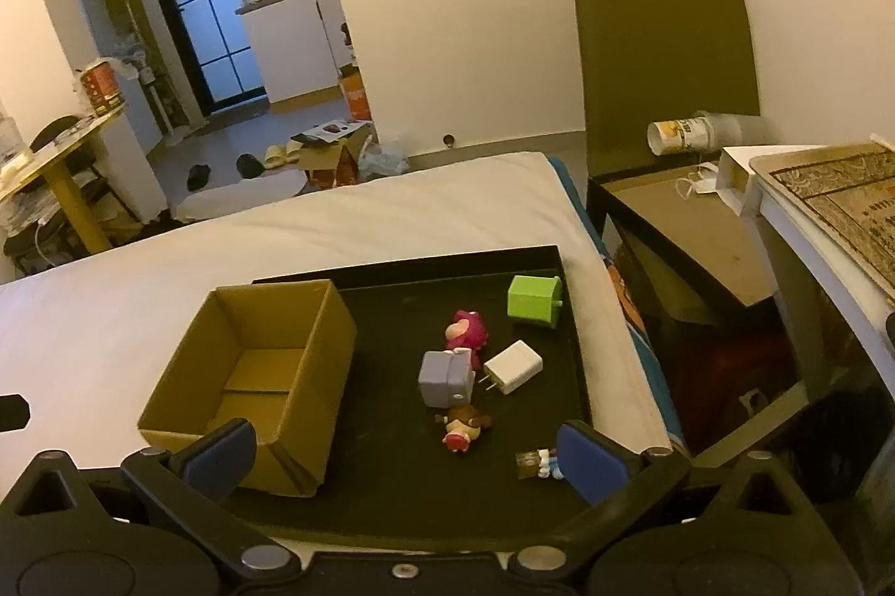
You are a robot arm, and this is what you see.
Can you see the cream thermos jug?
no

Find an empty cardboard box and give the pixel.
(x=260, y=373)

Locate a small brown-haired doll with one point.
(x=463, y=427)

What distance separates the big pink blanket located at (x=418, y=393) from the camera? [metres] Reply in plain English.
I can't spot any big pink blanket.

